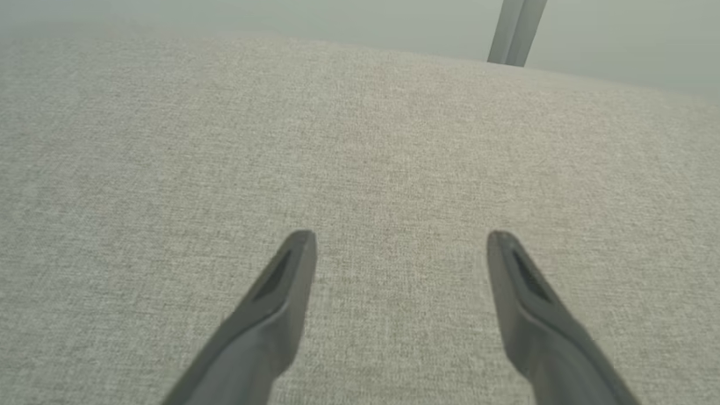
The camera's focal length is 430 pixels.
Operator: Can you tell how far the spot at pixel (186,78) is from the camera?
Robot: 0.306 m
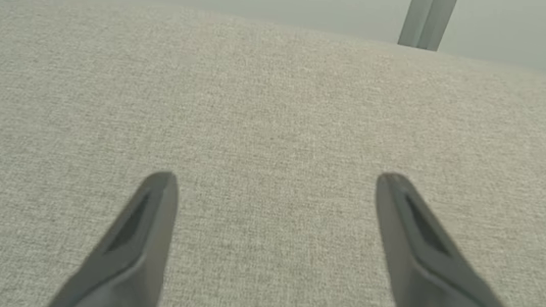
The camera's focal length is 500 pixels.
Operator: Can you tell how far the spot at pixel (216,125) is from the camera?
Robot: 0.288 m
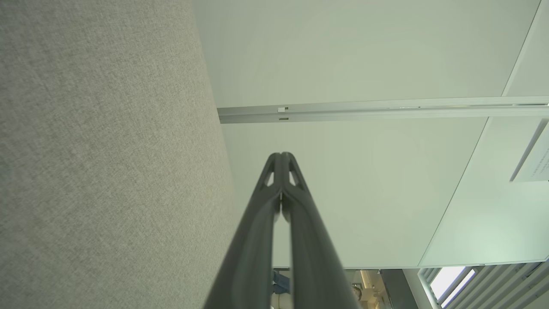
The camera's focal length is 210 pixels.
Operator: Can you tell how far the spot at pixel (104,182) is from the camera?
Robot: 0.155 m
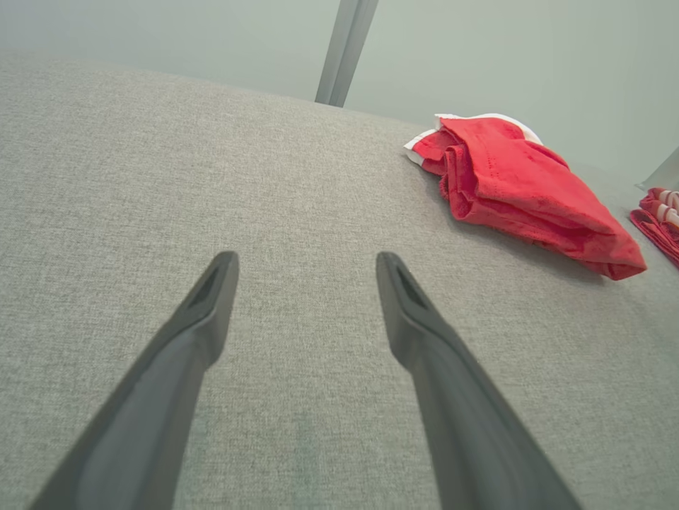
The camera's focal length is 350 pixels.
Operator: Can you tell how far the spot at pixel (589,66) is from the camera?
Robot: 0.789 m
